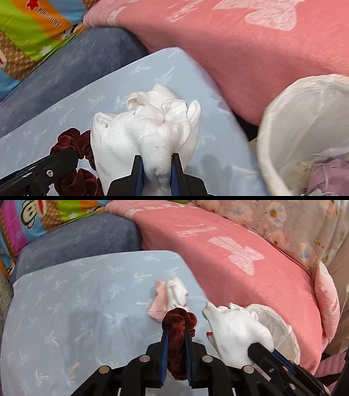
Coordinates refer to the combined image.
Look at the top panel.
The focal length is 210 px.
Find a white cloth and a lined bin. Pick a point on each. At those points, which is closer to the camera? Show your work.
White cloth: at (146, 131), depth ≈ 12.0 cm
Lined bin: at (284, 121), depth ≈ 26.1 cm
Comparison: 12.0 < 26.1
Answer: white cloth
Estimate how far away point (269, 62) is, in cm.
32.9
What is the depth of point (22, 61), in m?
0.852
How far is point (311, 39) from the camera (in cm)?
26.3
